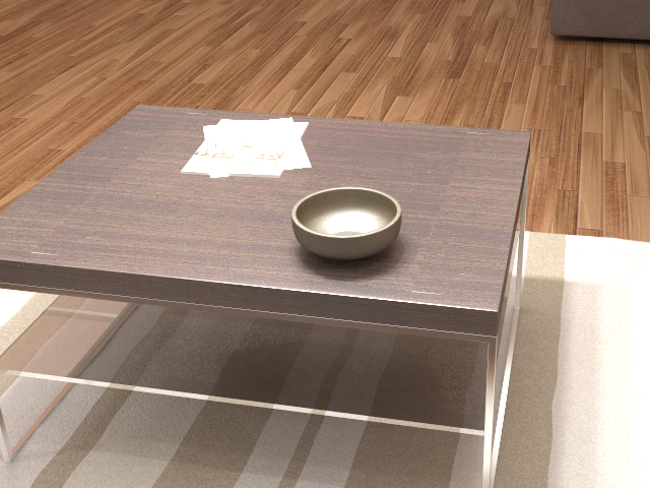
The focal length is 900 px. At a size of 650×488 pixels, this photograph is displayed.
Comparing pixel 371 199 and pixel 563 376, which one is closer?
pixel 371 199

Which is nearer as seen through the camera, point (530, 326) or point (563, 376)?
point (563, 376)

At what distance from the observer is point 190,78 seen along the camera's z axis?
4488mm

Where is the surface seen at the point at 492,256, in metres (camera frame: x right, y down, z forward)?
(0.33, 0.03, 1.77)

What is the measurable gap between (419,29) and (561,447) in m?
3.46

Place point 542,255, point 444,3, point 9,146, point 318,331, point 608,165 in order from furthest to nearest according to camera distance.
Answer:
point 444,3, point 9,146, point 608,165, point 542,255, point 318,331

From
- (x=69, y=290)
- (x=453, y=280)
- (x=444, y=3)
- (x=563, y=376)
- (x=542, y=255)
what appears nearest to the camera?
(x=453, y=280)

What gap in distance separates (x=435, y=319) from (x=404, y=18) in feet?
13.0

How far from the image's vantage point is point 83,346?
2086 millimetres

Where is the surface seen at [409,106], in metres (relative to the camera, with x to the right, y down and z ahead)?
(0.38, -0.62, 4.05)

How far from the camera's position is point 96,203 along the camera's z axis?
206 centimetres

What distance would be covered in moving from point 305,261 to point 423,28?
3.61 metres

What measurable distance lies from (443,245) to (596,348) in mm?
811

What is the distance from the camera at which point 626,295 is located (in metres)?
2.61

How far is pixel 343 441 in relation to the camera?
215 cm

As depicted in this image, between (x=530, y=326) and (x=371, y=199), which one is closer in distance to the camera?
(x=371, y=199)

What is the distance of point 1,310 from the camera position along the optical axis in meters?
2.72

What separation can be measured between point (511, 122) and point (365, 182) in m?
1.92

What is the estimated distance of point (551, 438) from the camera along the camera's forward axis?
2110mm

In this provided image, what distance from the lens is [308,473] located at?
2.07m

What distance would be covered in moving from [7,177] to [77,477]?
1.77 m

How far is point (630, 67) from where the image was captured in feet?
14.5

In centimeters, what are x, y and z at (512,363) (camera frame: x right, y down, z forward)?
(50, 32, 236)
